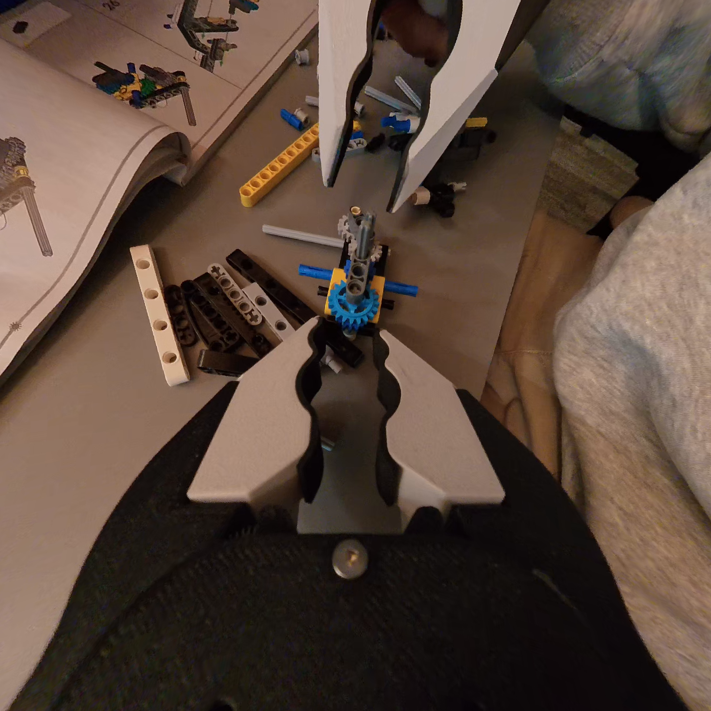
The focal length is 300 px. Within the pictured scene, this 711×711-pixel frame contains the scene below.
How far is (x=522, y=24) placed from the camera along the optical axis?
113mm

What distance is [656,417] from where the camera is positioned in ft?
0.462

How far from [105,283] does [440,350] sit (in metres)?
0.173

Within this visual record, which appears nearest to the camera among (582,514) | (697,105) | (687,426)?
(687,426)

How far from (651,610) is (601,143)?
2.045 m

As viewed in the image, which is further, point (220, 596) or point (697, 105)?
point (697, 105)

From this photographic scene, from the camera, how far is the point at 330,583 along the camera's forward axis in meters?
0.047

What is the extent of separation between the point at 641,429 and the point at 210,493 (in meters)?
0.200

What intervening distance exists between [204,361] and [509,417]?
0.678 feet

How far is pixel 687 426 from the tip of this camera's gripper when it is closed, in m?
0.152

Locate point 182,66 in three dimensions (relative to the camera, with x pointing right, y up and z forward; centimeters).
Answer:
(-10.4, 17.4, 17.9)

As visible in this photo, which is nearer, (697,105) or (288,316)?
(288,316)

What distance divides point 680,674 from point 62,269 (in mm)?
353

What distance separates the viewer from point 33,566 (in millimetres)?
109

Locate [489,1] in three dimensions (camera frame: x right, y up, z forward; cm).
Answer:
(5.0, 13.2, 11.1)

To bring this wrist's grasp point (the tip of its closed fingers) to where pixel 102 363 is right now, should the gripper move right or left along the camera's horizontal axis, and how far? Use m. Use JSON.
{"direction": "left", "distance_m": 0.112}

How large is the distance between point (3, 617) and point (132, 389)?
0.278 feet

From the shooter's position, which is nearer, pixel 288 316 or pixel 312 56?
pixel 288 316

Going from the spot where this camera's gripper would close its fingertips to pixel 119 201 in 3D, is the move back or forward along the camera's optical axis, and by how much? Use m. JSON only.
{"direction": "back", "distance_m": 0.022}

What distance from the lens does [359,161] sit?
196 mm

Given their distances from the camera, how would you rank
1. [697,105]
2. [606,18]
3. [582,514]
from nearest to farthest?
[582,514] → [606,18] → [697,105]

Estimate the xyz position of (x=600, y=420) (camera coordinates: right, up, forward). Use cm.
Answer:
(13.5, -3.6, 16.4)

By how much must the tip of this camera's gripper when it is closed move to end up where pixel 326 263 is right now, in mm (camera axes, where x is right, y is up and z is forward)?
(-16, 38, 18)

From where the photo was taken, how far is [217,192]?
167 mm

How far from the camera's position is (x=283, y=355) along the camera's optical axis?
0.353ft

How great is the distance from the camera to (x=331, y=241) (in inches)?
6.53

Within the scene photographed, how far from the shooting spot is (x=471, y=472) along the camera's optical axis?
2.70 inches
